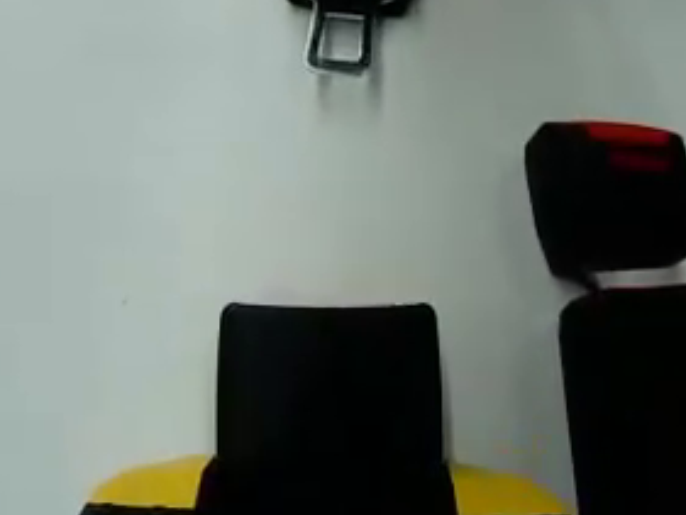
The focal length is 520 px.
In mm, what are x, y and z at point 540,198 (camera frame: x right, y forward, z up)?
(58, 144, 16)

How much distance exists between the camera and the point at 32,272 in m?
0.149

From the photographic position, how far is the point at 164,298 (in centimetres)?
14.8

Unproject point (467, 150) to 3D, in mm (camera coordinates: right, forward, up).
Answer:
(42, 169, 36)

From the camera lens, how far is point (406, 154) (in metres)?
0.168

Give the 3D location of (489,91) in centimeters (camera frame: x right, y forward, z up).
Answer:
(5.5, 17.9, 6.0)

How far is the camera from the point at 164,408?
0.447ft

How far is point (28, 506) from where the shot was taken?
0.122 m

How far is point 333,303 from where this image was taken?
0.149m

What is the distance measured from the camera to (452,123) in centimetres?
17.3

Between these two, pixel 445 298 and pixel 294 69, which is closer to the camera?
pixel 445 298

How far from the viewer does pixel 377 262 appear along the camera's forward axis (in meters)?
0.154

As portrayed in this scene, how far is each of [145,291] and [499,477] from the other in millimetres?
111

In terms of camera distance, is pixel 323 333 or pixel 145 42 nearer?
pixel 323 333

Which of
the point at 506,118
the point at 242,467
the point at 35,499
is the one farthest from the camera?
the point at 506,118

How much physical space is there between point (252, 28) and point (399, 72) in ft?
0.200

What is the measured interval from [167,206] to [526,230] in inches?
4.55

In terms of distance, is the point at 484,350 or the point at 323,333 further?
the point at 484,350

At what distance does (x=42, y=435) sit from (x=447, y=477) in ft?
0.380

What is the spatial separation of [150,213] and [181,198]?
0.011m

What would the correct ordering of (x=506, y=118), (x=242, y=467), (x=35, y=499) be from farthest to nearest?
(x=506, y=118) → (x=35, y=499) → (x=242, y=467)

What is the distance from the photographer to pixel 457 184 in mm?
164

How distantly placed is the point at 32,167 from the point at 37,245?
33mm
